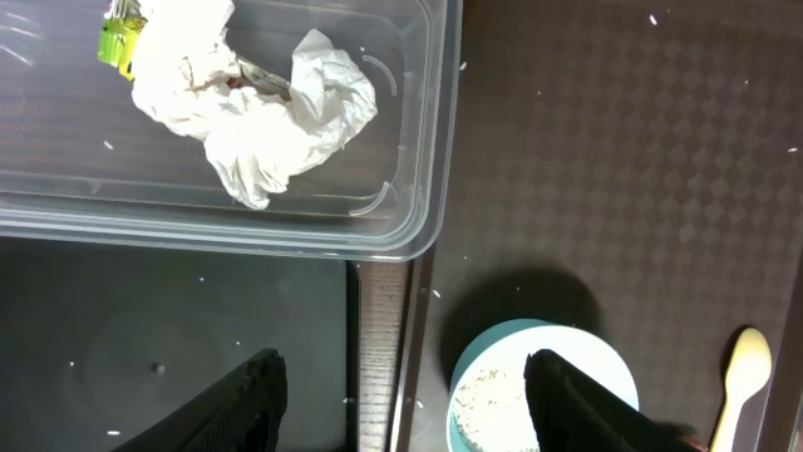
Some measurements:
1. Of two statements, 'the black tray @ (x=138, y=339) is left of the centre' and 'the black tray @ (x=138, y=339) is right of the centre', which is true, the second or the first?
the first
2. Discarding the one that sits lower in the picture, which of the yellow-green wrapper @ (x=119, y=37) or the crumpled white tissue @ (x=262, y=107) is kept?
the yellow-green wrapper
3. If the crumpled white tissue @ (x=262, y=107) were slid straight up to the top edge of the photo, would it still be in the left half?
yes
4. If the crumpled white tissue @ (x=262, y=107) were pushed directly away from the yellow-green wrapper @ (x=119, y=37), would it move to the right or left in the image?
right
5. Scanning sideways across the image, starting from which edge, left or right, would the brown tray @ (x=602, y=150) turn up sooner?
right
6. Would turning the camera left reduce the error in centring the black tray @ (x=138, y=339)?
yes
